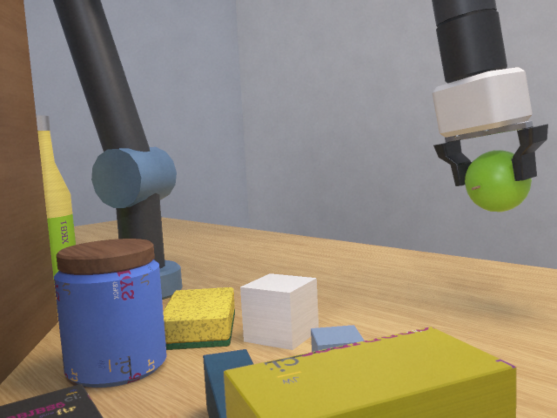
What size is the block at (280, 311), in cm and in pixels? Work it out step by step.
True size ≈ 7.3 cm
Opposite edges: (242, 313), (317, 310)
Size in the image = √((317 − 242)² + (313 − 310)²) = 75 px
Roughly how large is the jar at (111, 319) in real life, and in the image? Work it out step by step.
True size ≈ 12.2 cm
Opposite edges: (103, 241), (118, 385)
Size in the image = √((118 − 103)² + (385 − 241)²) = 145 px
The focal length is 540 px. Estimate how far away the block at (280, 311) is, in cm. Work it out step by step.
Depth = focal length × true size / size in the image = 540 × 7.3 / 75 = 52.6 cm
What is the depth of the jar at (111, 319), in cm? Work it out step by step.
Depth = focal length × true size / size in the image = 540 × 12.2 / 145 = 45.4 cm
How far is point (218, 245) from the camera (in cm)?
101.2
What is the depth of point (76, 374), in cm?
42.8
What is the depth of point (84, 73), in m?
0.656
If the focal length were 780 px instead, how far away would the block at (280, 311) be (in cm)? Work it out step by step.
Depth = focal length × true size / size in the image = 780 × 7.3 / 75 = 75.9 cm
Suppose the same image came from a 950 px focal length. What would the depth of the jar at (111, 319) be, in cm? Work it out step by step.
Depth = focal length × true size / size in the image = 950 × 12.2 / 145 = 79.9 cm
